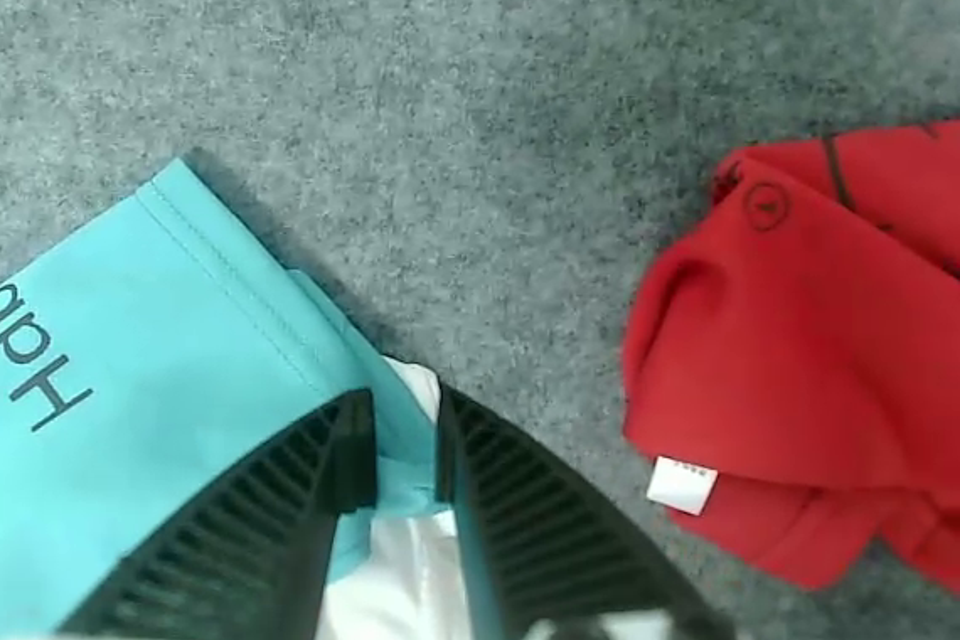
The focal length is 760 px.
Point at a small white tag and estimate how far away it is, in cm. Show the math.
Pixel: (681, 484)
Edge pixels: (673, 508), (688, 463)
Size in pixels = √((688 − 673)² + (508 − 463)²) = 47 px
Actual size ≈ 1.4 cm
Distance from the camera = focal length × actual size / size in pixels = 760 × 1.4 / 47 = 22.6 cm
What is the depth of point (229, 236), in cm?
22.1
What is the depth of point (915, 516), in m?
0.214
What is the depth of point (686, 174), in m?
0.223
